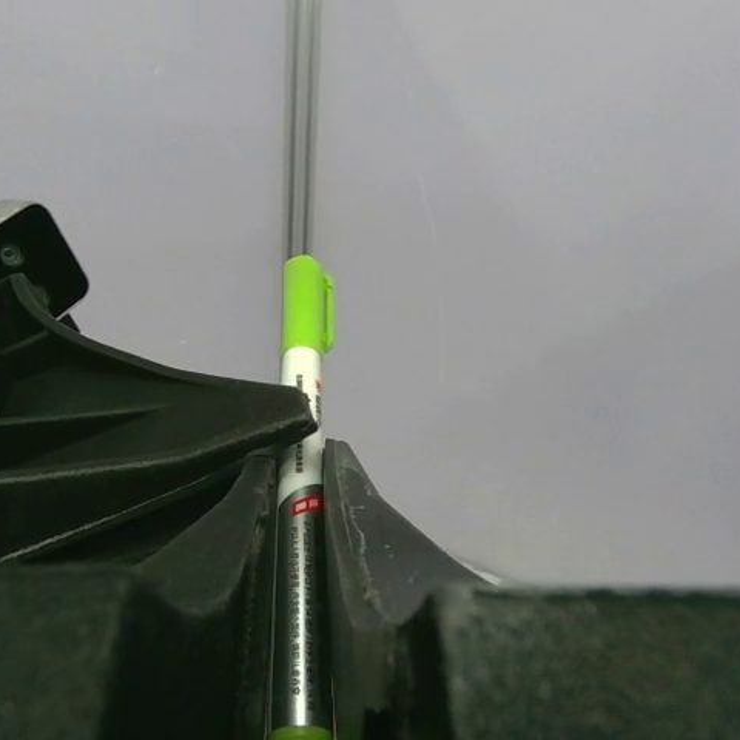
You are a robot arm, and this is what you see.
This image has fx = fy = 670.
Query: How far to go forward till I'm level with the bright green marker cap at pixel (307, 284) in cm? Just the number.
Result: 5.9
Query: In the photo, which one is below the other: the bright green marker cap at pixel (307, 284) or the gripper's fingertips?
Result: the gripper's fingertips
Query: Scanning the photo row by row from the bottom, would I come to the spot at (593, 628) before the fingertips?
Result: yes
